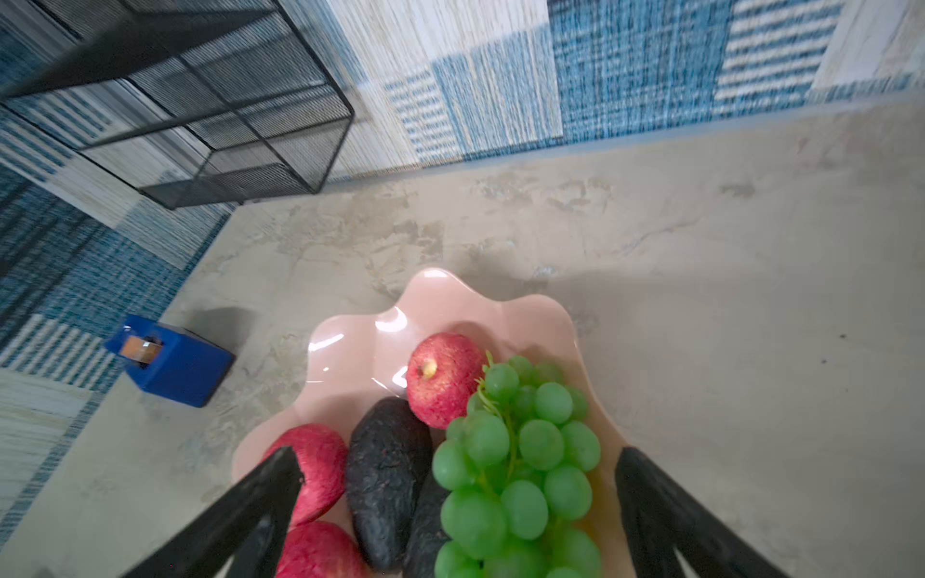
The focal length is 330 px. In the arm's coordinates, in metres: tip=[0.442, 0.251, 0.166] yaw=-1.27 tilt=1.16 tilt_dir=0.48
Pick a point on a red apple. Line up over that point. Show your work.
Red apple: at (448, 360)
Spot straight below the gripper: (497, 492)
Error right in the image ≈ -0.033 m
Error up in the image ≈ 0.071 m
Image right, in the arm's axes = (cos(yaw), sin(yaw)) = (cos(-1.27), sin(-1.27)) = (0.296, -0.955)
Image up, in the arm's axes = (-sin(yaw), cos(yaw)) = (0.955, 0.296)
Move = error right · image right + error up · image up = -0.033 · (0.296, -0.955) + 0.071 · (0.955, 0.296) = (0.058, 0.053) m
Goal = tip + move = (0.442, 0.251) + (0.058, 0.053) = (0.500, 0.304) m
Distance to move = √(0.058² + 0.053²) = 0.079 m
Already lined up (within 0.02 m)? 0.079 ≥ 0.02, so no
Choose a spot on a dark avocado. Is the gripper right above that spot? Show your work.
Dark avocado: at (390, 454)
Spot straight below the gripper: (497, 492)
Error right in the image ≈ -0.075 m
Error up in the image ≈ 0.026 m
Image right, in the arm's axes = (cos(yaw), sin(yaw)) = (cos(-1.27), sin(-1.27)) = (0.296, -0.955)
Image up, in the arm's axes = (-sin(yaw), cos(yaw)) = (0.955, 0.296)
Move = error right · image right + error up · image up = -0.075 · (0.296, -0.955) + 0.026 · (0.955, 0.296) = (0.003, 0.079) m
Goal = tip + move = (0.442, 0.251) + (0.003, 0.079) = (0.445, 0.330) m
Distance to move = √(0.003² + 0.079²) = 0.079 m
Lined up (within 0.02 m)? 0.079 ≥ 0.02, so no
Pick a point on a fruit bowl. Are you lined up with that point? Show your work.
Fruit bowl: at (361, 348)
Spot straight below the gripper: (497, 492)
Error right in the image ≈ -0.119 m
Error up in the image ≈ 0.106 m
Image right, in the arm's axes = (cos(yaw), sin(yaw)) = (cos(-1.27), sin(-1.27)) = (0.296, -0.955)
Image up, in the arm's axes = (-sin(yaw), cos(yaw)) = (0.955, 0.296)
Move = error right · image right + error up · image up = -0.119 · (0.296, -0.955) + 0.106 · (0.955, 0.296) = (0.066, 0.145) m
Goal = tip + move = (0.442, 0.251) + (0.066, 0.145) = (0.508, 0.396) m
Distance to move = √(0.066² + 0.145²) = 0.159 m
Lined up (within 0.02 m)? 0.159 ≥ 0.02, so no
